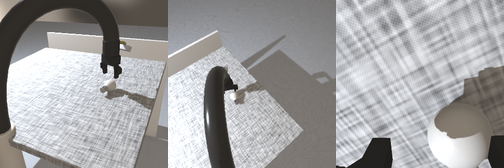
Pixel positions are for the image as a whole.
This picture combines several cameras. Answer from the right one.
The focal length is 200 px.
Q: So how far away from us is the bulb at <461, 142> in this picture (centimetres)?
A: 13.4 centimetres
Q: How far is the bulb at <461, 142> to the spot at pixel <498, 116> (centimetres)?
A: 6.9 centimetres
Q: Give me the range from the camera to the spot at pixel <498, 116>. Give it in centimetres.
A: 18.4 centimetres
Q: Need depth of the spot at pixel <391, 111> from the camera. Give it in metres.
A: 0.180 metres
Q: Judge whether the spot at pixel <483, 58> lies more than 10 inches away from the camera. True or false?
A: false
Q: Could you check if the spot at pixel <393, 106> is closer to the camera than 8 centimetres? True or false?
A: false
